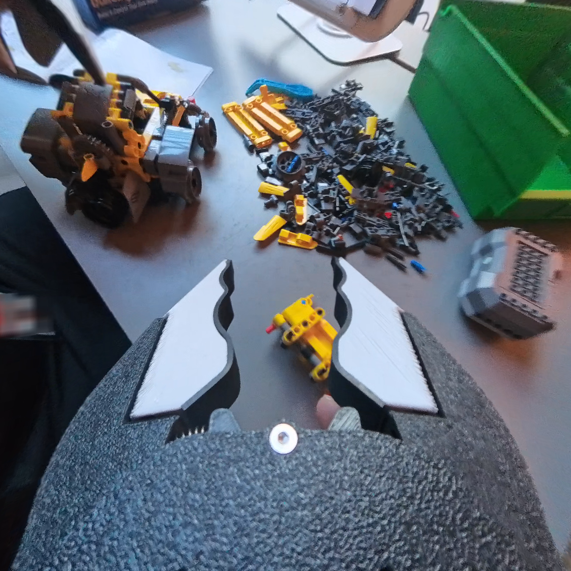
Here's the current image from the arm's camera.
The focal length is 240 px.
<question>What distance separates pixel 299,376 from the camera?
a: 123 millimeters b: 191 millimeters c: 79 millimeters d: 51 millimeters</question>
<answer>b</answer>
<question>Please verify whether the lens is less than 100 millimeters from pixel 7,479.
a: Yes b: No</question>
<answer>b</answer>
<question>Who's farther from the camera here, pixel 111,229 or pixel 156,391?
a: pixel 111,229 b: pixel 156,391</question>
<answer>a</answer>
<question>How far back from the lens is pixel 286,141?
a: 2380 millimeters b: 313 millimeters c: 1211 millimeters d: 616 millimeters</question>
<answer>b</answer>
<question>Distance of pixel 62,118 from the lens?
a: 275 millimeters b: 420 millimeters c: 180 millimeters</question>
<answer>c</answer>
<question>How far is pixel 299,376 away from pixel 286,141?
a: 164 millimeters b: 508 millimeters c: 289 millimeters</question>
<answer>c</answer>
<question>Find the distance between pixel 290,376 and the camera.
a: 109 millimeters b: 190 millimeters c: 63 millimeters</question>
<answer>b</answer>
